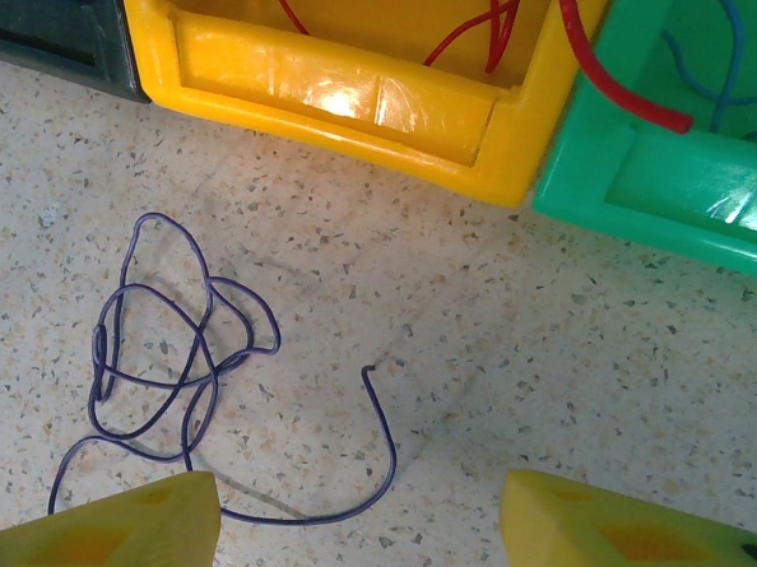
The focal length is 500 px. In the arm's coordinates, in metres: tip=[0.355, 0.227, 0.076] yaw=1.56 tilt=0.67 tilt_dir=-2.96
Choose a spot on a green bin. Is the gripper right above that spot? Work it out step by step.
Green bin: at (656, 177)
Going straight down, the gripper lands at: (389, 461)
Offset right in the picture ≈ 0.067 m
Offset up in the picture ≈ 0.067 m
Picture right, in the arm's axes = (cos(yaw), sin(yaw)) = (cos(1.56), sin(1.56)) = (0.011, 1.000)
Picture up, in the arm's axes = (-sin(yaw), cos(yaw)) = (-1.000, 0.011)
Move = offset right * picture right + offset up * picture up = 0.067 * (0.011, 1.000) + 0.067 * (-1.000, 0.011) = (-0.066, 0.068) m
Target = tip + move = (0.355, 0.227) + (-0.066, 0.068) = (0.289, 0.295) m
Distance to move = sqrt((-0.066)^2 + 0.068^2) = 0.095 m
Lined up (within 0.02 m)? 0.095 >= 0.02, so no
